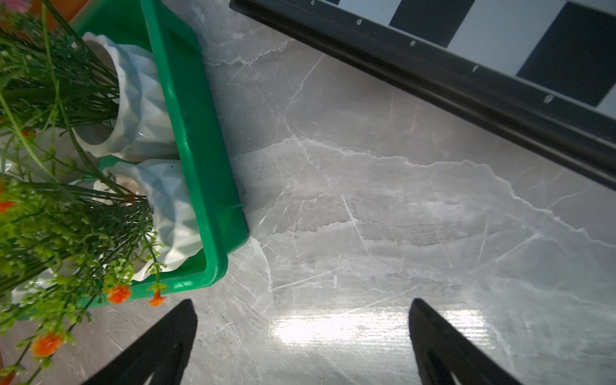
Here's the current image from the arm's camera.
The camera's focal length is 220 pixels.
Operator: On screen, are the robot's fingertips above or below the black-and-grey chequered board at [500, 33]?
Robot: In the picture, the robot's fingertips are below the black-and-grey chequered board at [500, 33].
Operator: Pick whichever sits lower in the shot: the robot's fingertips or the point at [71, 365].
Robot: In the shot, the point at [71, 365] appears lower than the robot's fingertips.
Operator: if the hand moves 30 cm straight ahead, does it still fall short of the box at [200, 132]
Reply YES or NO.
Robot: NO
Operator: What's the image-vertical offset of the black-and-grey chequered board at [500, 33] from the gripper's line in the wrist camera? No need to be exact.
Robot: Around 10 cm up, I think.
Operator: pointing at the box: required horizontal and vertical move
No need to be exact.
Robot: Approximately 9 cm to the left and 4 cm up.
